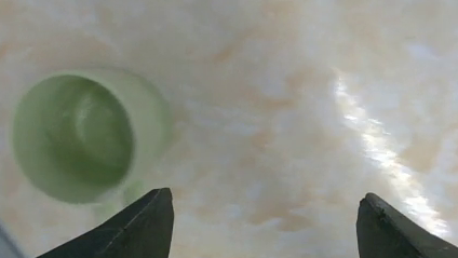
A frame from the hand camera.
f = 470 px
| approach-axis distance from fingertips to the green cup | 17.2 cm |
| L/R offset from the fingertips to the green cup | 13.7 cm left |
